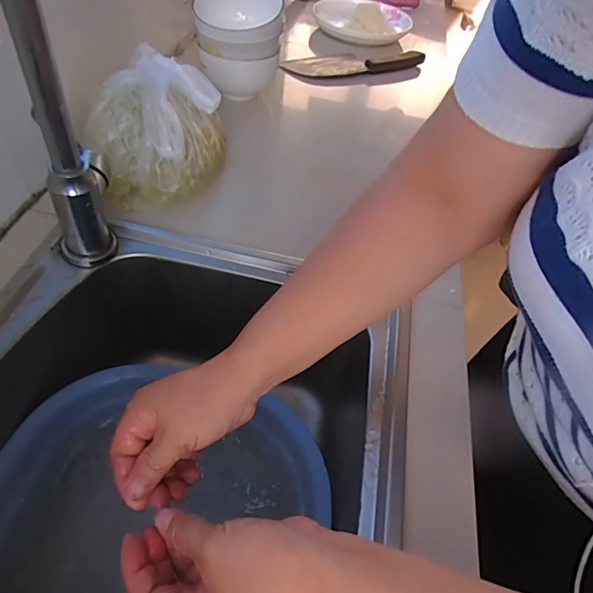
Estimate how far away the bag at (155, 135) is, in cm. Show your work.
Endpoints: (148, 45), (148, 204)
Real size: about 17.8 cm
Size in pixels = 204 - 45 = 159 px
Focal length: about 430 px
Distance = focal length * real size / size in pixels = 430 * 17.8 / 159 = 48.1 cm
